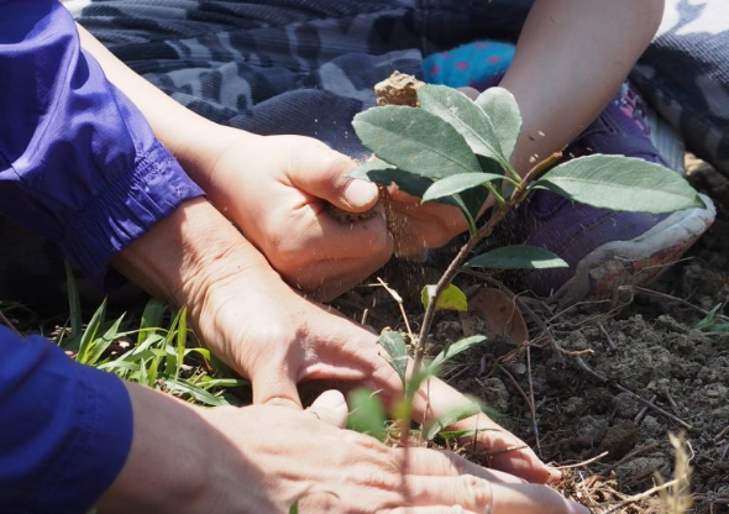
What is the length of the green leaf at (x=620, y=184) at its widest or tallest, whichever is longer? Use a full sentence. The maximum extent of the green leaf at (x=620, y=184) is roughly 7cm.
How far does the green leaf at (x=620, y=184) lie from the point of view of this shot? Use a full sentence. From where the picture was taken, the green leaf at (x=620, y=184) is about 65cm away.
How wide must the gripper open to fit around the green leaf at (x=620, y=184)? Tell me briefly. The green leaf at (x=620, y=184) has a width of 2cm.
How far is the plant stem at (x=472, y=244) from where the picture was taken? Use a full sentence. The photo places the plant stem at (x=472, y=244) at a depth of 67cm.
